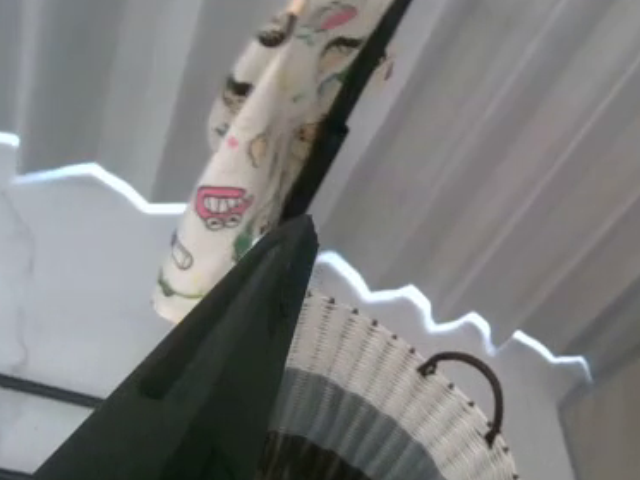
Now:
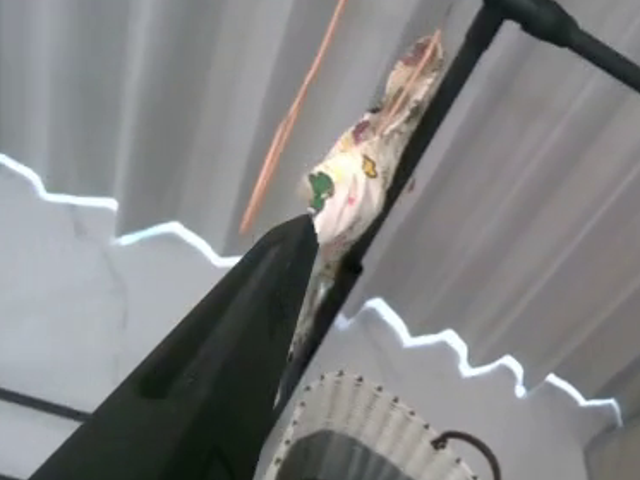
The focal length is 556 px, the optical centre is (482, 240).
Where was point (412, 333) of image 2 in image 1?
[371, 288]
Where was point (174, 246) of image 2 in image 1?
[91, 188]
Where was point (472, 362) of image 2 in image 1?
[437, 319]
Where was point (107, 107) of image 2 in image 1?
[2, 11]
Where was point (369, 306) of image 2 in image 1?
[323, 260]
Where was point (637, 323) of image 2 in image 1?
[607, 271]
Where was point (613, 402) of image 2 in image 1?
[581, 359]
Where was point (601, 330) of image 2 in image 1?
[570, 280]
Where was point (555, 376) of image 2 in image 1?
[521, 333]
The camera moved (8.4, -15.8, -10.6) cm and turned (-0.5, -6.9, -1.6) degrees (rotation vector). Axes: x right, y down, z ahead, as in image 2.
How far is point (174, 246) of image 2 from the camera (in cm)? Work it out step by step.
In image 1: (91, 188)
Lens distortion: small
Corrected for the turn = (91, 188) rotated by (0.5, 6.9, 1.6) degrees = (185, 178)
Parallax in y = 178 - 246 = -68 px
Pixels from centre = 178 - 240 = -62 px
Depth = (focal length · move down - pixels from centre · move ahead) / parallax = (556 · (-15.8) - (-62) · (-10.6)) / (-68) = (-8784.8 - 657.2) / (-68) = -9442 / (-68) = 138.9 cm
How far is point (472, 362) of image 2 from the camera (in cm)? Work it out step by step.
In image 1: (437, 319)
Lens distortion: small
Corrected for the turn = (437, 319) rotated by (0.5, 6.9, 1.6) degrees = (502, 313)
Parallax in y = 313 - 362 = -49 px
Pixels from centre = 313 - 240 = 73 px
Depth = (focal length · move down - pixels from centre · move ahead) / parallax = (556 · (-15.8) - 73 · (-10.6)) / (-49) = (-8784.8 - (-773.8)) / (-49) = -8011 / (-49) = 163.5 cm
